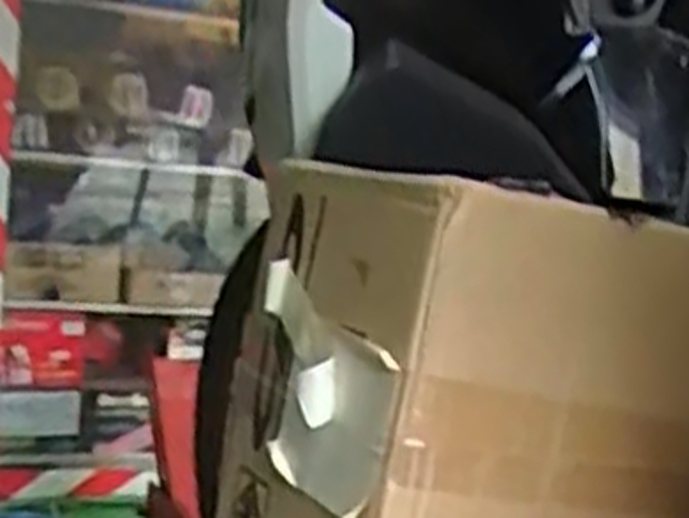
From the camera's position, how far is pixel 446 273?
1.647 feet

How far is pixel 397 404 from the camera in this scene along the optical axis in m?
0.50

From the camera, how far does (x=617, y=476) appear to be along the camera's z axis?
1.811 ft

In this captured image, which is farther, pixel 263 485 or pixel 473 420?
pixel 263 485

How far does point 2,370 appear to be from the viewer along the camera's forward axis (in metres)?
2.02

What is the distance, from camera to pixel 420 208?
0.51 m

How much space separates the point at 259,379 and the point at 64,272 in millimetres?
1436

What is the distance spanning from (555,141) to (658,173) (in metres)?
0.08

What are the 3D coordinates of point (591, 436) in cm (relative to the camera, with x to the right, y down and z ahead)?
(10.7, 7.7, 54.4)

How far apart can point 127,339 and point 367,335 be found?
1644 millimetres

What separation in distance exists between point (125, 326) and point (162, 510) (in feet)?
2.03

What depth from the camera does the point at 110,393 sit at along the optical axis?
2.06m

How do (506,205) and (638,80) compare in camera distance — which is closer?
(506,205)

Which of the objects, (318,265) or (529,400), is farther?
(318,265)

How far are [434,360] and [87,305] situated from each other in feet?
5.30

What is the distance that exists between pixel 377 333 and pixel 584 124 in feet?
1.11

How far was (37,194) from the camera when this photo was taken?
214.0cm

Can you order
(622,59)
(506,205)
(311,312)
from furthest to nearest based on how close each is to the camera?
1. (622,59)
2. (311,312)
3. (506,205)

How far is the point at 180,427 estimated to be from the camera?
1.63m

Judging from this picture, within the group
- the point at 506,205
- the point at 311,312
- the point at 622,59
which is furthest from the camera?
the point at 622,59

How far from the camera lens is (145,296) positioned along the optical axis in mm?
2052

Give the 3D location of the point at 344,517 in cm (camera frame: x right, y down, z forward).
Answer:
(0.0, 10.5, 51.0)

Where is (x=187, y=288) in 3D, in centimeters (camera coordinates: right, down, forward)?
(-25.6, 4.8, 209.8)
